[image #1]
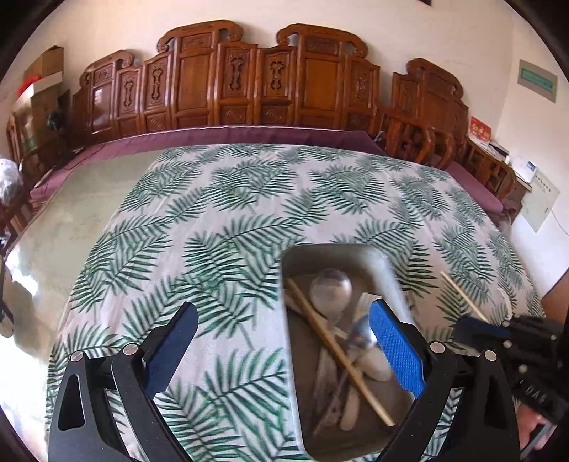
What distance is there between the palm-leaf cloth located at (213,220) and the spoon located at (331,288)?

approx 8.2in

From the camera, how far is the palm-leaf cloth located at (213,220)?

Maybe 12.9in.

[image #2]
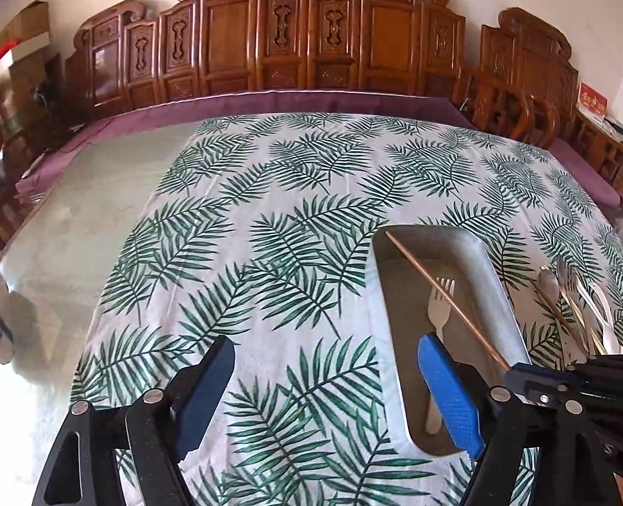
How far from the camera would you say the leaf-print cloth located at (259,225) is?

13.6in or so.

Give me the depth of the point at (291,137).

It's about 20.0in away.

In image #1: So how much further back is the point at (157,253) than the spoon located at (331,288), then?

1.9in, approximately.

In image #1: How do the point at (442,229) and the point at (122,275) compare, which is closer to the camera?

The point at (122,275), it seems.

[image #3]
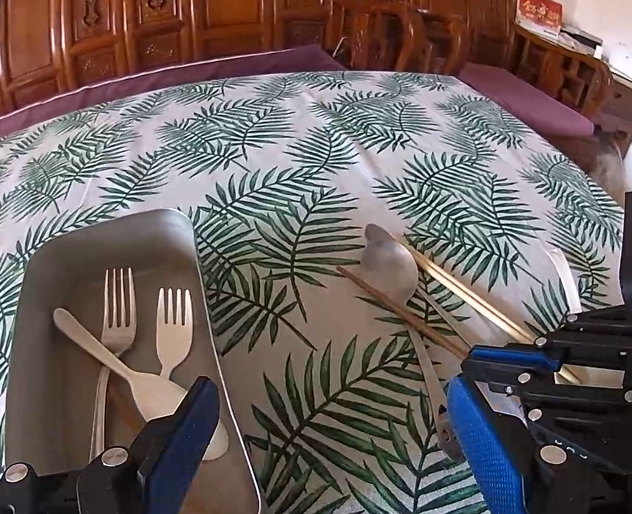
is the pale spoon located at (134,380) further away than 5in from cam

Yes.

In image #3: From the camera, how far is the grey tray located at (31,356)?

That's 6.6in.

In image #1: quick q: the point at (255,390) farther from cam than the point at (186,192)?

No.

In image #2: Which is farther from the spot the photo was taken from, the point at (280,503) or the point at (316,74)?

Farther: the point at (316,74)

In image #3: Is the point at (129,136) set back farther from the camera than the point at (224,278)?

Yes.

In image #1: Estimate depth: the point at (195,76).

I'd estimate 34.9in.

